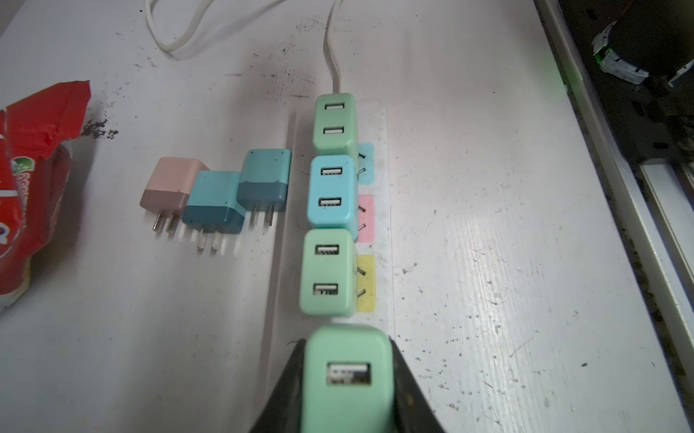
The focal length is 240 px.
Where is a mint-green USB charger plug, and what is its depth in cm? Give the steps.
Location: (348, 390)
Opposite edges: (302, 378), (393, 378)
Size in the image = 393 - 302 = 91 px
Actual size: about 2.6 cm
Depth = focal length * actual size / size in the image = 240 * 2.6 / 91 = 6.9 cm
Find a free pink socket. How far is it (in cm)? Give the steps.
Location: (367, 233)
Opposite edges: (366, 242), (367, 194)
Size in the image = sqrt((367 - 366)^2 + (242 - 194)^2) = 48 px
Actual size: about 3.3 cm
Depth = focal length * actual size / size in the image = 240 * 3.3 / 48 = 16.5 cm
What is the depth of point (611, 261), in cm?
17.8
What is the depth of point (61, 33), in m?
0.334
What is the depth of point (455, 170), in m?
0.213
